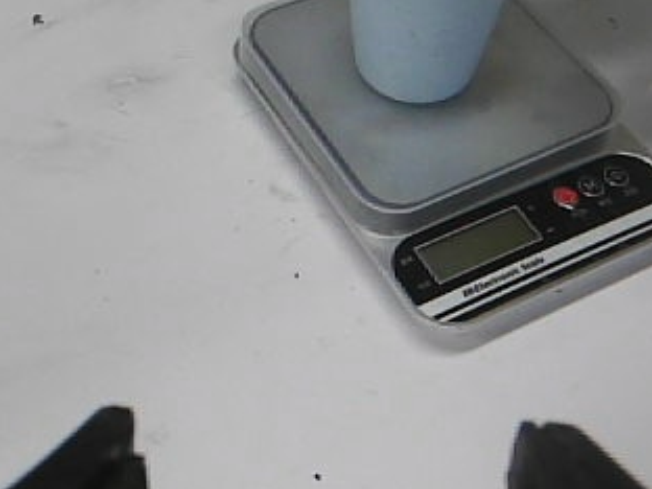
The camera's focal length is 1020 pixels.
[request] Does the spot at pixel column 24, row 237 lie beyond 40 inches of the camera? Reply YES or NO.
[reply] NO
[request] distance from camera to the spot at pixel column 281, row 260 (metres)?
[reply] 0.458 metres
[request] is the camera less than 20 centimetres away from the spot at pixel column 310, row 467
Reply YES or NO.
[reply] NO
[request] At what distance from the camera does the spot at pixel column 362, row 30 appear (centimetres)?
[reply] 44.7 centimetres
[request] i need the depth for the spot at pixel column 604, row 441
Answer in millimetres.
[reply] 411 millimetres
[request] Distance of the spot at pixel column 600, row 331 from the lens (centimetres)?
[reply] 44.0 centimetres
